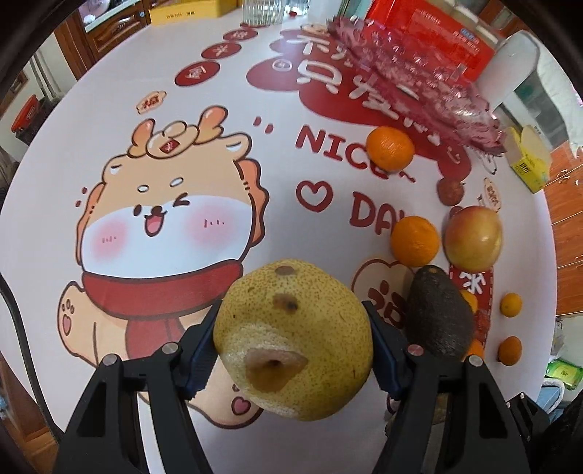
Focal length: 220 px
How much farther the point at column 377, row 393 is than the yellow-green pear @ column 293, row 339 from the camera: 0.077 m.
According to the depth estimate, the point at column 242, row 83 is 0.196 m from the camera.
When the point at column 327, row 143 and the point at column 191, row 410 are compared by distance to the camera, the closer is the point at column 191, row 410.
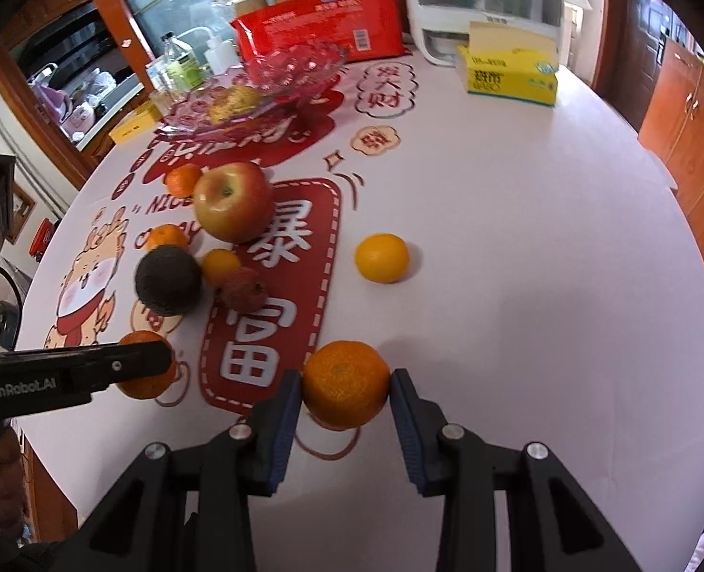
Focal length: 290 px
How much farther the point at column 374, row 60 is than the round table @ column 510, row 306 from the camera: 0.232 m.
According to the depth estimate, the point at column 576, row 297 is 0.165 m from the camera.
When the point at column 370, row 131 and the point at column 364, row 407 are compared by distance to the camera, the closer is the point at column 364, row 407.
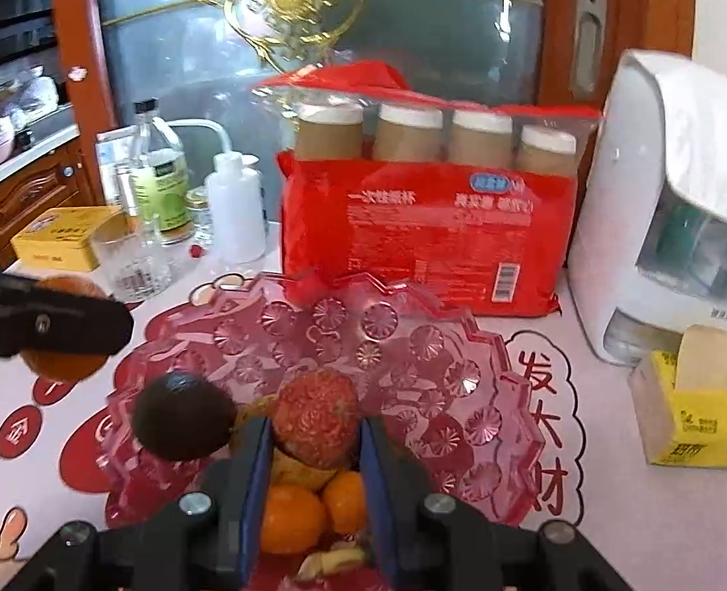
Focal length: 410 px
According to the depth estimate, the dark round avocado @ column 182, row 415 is 0.203 m from the camera.
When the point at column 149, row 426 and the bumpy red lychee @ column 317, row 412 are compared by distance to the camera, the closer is the bumpy red lychee @ column 317, row 412.
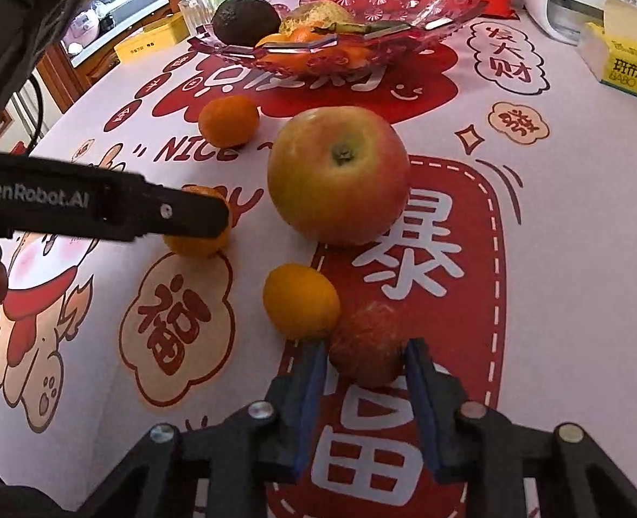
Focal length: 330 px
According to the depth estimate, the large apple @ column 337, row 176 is 0.131 m from the camera.
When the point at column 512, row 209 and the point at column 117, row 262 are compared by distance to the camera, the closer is the point at column 512, row 209.
